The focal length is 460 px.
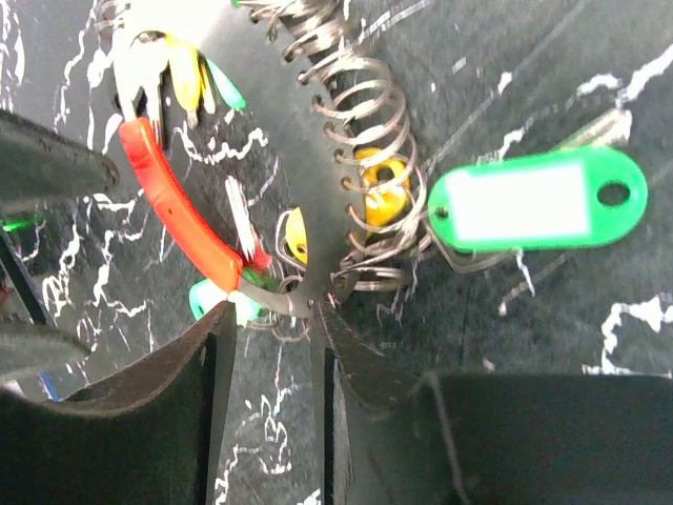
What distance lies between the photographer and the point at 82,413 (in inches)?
1.69

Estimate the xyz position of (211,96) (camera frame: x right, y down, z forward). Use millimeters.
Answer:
(-48, -60, 172)

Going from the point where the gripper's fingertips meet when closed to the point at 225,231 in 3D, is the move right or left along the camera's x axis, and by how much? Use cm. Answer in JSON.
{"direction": "left", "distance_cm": 2.4}

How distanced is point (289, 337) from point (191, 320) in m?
0.061

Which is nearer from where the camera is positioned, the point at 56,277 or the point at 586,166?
the point at 586,166

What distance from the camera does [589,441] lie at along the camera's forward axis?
0.107 ft

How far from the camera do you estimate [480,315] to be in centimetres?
13.3

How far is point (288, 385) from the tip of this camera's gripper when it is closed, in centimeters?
4.9

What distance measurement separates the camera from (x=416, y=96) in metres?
0.129

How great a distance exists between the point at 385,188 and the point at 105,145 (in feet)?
0.528

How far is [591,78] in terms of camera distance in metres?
0.107

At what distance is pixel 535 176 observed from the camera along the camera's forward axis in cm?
11.3

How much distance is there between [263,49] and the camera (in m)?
0.139

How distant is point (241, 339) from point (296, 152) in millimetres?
89

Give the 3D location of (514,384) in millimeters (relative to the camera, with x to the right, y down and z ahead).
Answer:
(13, 10, 35)

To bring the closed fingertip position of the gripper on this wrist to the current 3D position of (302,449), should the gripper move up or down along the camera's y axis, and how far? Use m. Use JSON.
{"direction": "down", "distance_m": 0.062}

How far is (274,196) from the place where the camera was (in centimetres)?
16.6

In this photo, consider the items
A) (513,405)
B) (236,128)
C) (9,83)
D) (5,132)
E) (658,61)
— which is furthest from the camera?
(9,83)

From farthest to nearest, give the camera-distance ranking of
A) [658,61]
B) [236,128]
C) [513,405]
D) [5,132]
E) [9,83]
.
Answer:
[9,83], [236,128], [5,132], [658,61], [513,405]

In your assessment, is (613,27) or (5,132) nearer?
(613,27)

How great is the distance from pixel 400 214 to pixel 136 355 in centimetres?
18.6

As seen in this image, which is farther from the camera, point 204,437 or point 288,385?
point 288,385

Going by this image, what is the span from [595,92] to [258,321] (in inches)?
5.33

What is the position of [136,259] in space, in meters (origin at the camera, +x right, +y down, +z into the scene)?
(-0.104, 0.004, 0.228)

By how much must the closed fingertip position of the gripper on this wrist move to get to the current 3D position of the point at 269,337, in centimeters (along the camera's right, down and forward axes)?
(-0.6, 1.5, 3.6)

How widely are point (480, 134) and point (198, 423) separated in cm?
9.9

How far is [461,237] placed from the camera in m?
0.125
